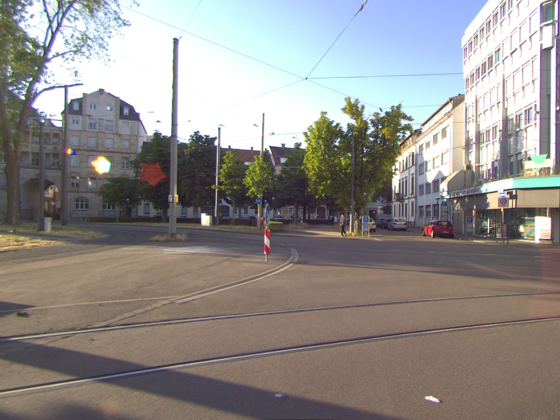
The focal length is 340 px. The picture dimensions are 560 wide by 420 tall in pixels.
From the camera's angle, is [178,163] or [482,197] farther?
[178,163]

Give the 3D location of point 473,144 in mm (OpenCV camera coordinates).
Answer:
(17957, -5809, 30803)

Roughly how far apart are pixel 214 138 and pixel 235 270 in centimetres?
3931

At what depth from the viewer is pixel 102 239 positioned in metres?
19.8

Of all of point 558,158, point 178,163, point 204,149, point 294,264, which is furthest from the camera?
point 178,163

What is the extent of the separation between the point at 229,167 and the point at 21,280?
109 feet

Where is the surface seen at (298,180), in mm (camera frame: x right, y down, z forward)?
(2236, -3356, 40948)

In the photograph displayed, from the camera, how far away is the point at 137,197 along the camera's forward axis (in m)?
59.8

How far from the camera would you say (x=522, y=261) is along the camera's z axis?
1039 cm

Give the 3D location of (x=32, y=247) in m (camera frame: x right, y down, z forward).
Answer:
(-10.08, 1.48, 14.85)

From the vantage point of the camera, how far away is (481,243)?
19716 millimetres

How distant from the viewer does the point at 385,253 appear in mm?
13051

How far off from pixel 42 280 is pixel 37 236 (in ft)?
46.8

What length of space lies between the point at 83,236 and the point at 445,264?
2008 cm

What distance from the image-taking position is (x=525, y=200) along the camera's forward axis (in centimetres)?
2014

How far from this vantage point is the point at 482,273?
843 cm

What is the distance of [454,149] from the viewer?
36189 millimetres

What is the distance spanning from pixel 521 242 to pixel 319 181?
54.1 ft

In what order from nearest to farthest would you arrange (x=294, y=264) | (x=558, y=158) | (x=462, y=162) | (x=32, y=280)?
(x=32, y=280) → (x=294, y=264) → (x=558, y=158) → (x=462, y=162)

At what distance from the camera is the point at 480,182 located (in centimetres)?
2450

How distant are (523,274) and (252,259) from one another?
24.1ft

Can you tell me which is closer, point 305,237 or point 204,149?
point 305,237

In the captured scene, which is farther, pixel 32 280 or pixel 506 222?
pixel 506 222
